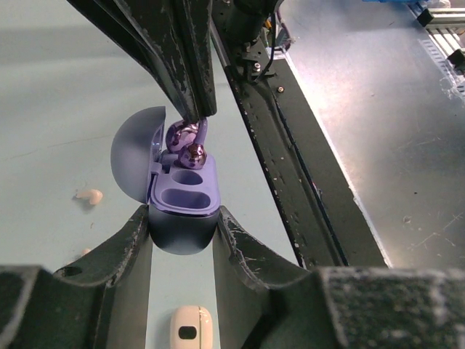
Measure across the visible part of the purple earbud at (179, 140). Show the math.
Actual size ≈ 1.4 cm
Endpoints: (176, 153), (185, 121)
Size in pixels = √((185 - 176)² + (153 - 121)²) = 33 px
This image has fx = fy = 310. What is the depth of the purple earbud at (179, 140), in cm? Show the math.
Distance from the camera = focal length · actual size / size in pixels = 310 · 1.4 / 33 = 13.2 cm
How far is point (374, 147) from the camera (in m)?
0.508
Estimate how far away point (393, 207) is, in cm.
46.2
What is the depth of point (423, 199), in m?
0.479
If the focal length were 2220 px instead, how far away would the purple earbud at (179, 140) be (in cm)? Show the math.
Distance from the camera = focal length · actual size / size in pixels = 2220 · 1.4 / 33 = 94.2 cm
